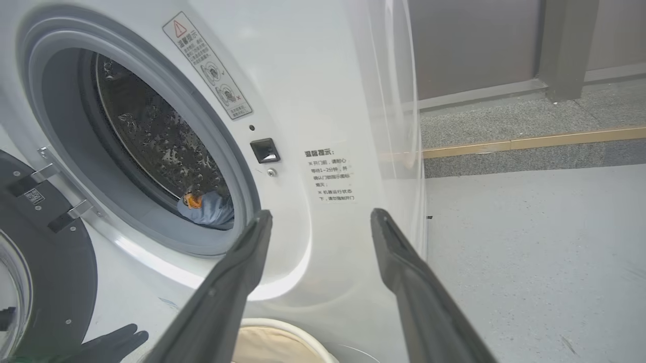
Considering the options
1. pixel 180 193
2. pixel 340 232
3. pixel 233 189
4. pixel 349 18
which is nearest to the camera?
pixel 349 18

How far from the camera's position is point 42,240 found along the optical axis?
0.353 metres

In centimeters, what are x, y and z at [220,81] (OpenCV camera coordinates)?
(-7.6, -7.8, 19.0)

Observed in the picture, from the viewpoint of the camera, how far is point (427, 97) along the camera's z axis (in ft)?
3.133

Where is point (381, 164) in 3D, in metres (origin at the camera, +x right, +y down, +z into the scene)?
(0.045, -0.013, 0.179)

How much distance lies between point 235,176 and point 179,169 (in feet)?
0.808

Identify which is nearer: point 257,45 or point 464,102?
point 257,45

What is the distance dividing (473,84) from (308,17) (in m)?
0.988

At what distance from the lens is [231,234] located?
0.377 metres

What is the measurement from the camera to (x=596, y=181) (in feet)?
2.153

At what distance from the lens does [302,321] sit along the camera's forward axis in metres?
0.366

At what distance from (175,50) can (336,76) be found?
0.438 feet

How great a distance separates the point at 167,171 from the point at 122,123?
0.344 ft

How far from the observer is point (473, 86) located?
0.895 meters

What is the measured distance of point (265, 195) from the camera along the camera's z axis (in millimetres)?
254

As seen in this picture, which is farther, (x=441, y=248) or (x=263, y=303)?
(x=441, y=248)

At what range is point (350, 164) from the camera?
0.176m
